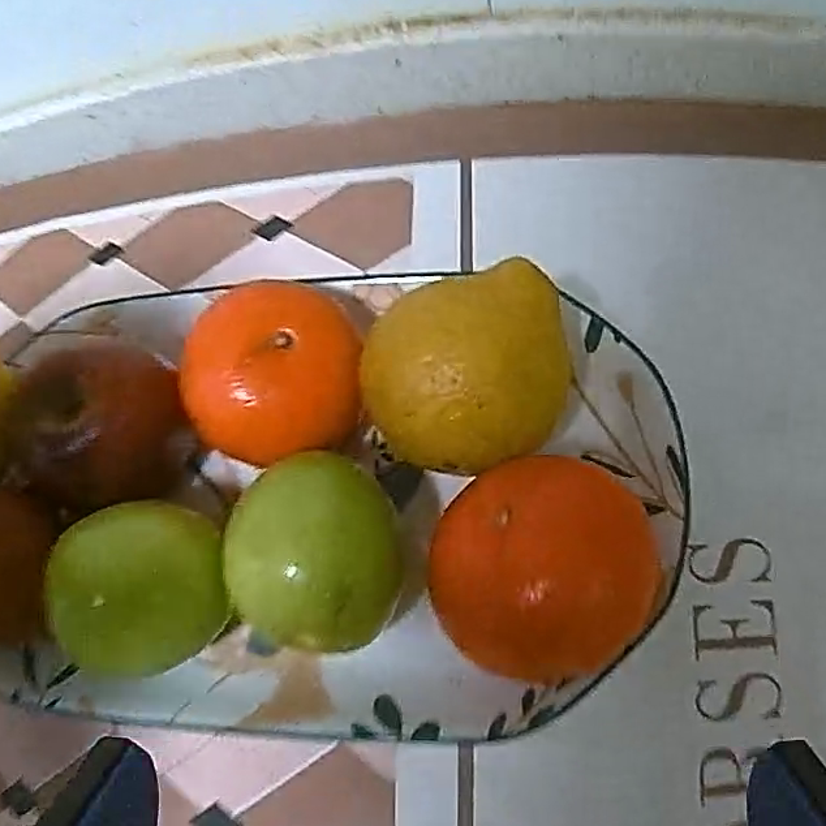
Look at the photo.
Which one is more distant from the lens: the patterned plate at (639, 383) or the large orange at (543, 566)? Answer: The patterned plate, it's more distant.
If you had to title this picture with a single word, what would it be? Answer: Fruit
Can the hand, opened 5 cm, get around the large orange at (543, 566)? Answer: No
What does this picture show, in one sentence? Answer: It shows a decorated plate of mixed colourful fruit seen from above, resting on a patterned surface.
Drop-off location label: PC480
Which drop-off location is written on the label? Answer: Location PC480
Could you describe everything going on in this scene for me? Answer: A long plate with a dark rim and a leafy pattern holds an assortment of fruit, including orange citrus, a yellow lemon-like fruit, two green fruits and a reddish-brown one. It sits on a surface printed with brown and pink geometric shapes and some large lettering. Two dark gripper tips poke in at the bottom corners.
